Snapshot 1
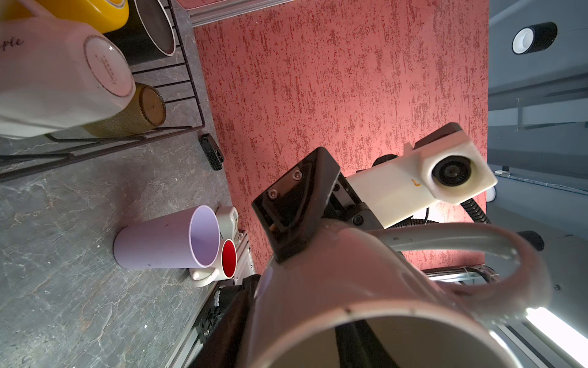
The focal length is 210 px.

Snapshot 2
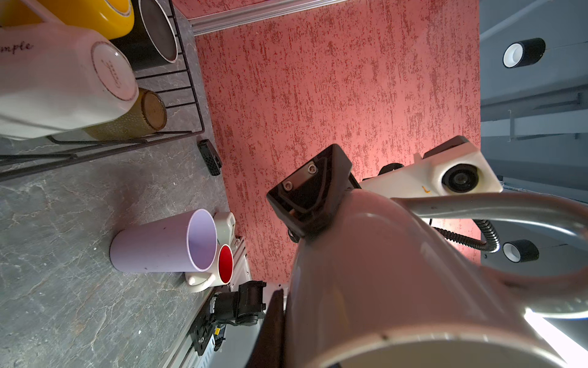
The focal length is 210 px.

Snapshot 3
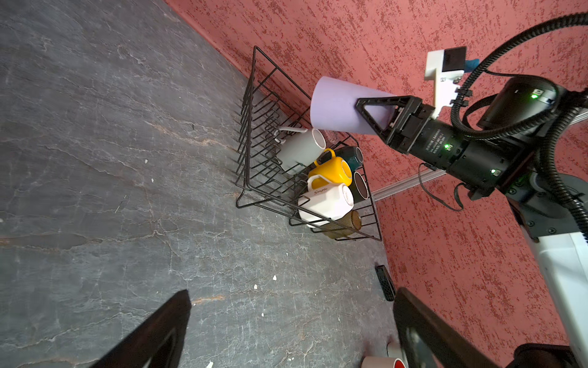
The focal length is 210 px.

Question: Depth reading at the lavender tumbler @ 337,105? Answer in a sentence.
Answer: The range from the camera to the lavender tumbler @ 337,105 is 339 mm.

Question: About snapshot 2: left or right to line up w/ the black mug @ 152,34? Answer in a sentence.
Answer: The side of the gripper that the black mug @ 152,34 is on is the left.

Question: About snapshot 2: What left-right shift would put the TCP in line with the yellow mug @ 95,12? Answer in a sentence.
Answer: The lateral shift required before the jaws line up with the yellow mug @ 95,12 is 189 mm left.

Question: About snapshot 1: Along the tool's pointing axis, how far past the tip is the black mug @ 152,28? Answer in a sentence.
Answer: The forward distance from the fingertips along the approach axis to the black mug @ 152,28 is 268 mm.

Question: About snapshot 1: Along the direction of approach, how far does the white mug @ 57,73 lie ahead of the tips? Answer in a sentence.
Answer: The gripper's remaining advance to be level with the white mug @ 57,73 is 112 mm.

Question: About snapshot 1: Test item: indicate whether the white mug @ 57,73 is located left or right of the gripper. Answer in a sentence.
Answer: The lateral correction needed for the white mug @ 57,73 is to the left.

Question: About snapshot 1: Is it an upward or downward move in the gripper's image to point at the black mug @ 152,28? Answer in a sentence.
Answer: In the wrist camera image, pointing straight at the black mug @ 152,28 requires the gripper to move up.

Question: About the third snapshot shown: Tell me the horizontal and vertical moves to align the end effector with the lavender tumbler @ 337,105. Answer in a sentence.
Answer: To aim the arm at the lavender tumbler @ 337,105, jog it 79 mm right and 42 mm up.

